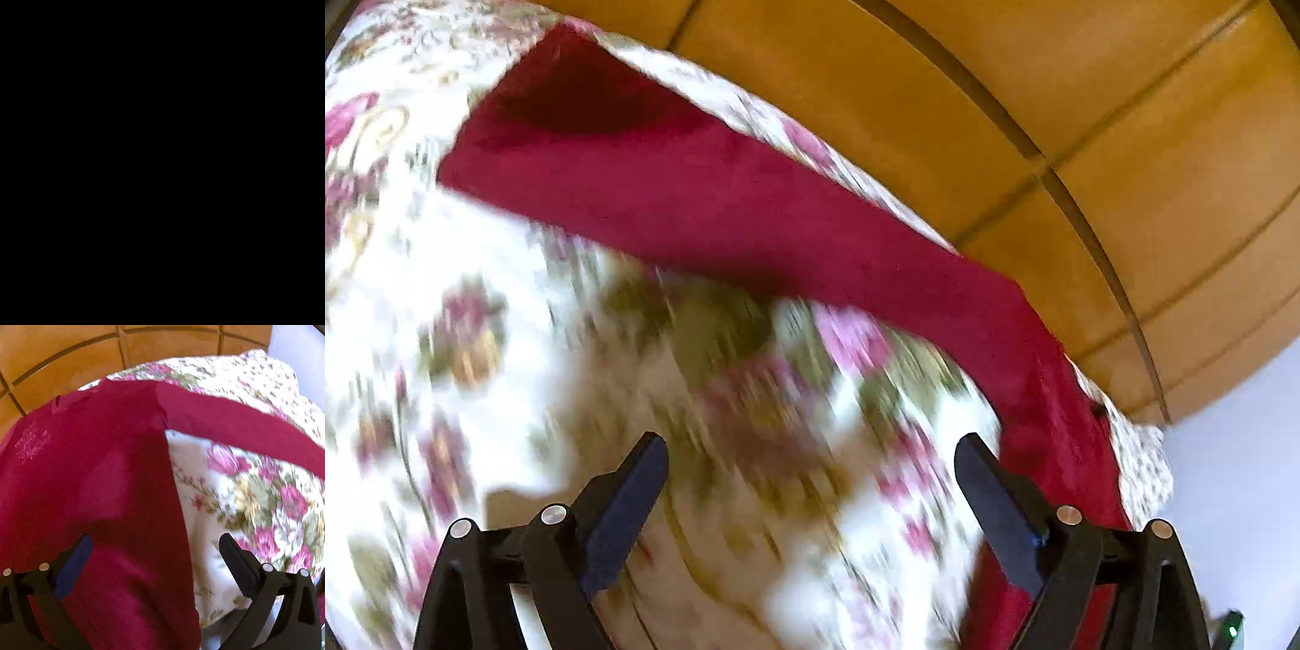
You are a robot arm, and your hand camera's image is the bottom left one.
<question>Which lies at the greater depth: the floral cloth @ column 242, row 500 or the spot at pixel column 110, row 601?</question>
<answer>The floral cloth @ column 242, row 500 is further.</answer>
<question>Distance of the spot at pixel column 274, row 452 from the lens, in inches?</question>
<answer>Looks like 8 inches.</answer>
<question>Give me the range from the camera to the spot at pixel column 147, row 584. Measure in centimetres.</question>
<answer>Roughly 12 centimetres from the viewpoint.</answer>
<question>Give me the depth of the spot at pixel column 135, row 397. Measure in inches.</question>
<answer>Depth: 9 inches.</answer>
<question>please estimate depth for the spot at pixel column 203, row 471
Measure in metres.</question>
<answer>Maybe 0.18 metres.</answer>
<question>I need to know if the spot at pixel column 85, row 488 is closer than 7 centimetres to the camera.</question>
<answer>no</answer>
